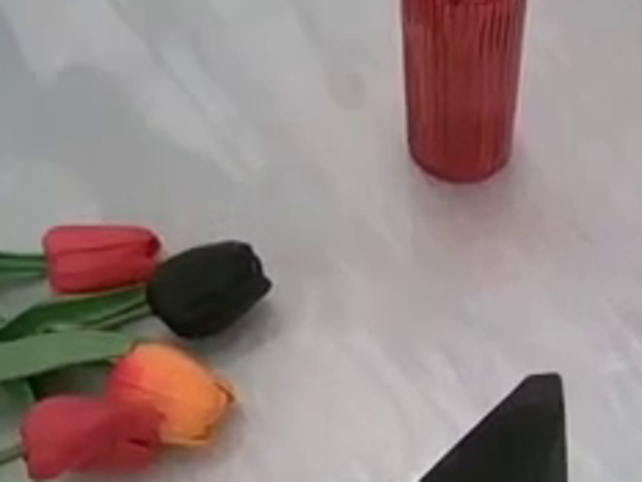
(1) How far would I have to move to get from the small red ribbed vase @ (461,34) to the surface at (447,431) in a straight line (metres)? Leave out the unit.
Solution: 0.161
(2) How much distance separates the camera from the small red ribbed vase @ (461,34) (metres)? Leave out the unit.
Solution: 0.355
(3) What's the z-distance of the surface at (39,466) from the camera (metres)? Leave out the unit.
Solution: 0.345
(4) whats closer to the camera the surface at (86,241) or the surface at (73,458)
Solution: surface at (73,458)
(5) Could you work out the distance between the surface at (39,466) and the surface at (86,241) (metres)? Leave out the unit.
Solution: 0.098
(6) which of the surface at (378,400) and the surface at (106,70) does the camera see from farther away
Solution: surface at (106,70)
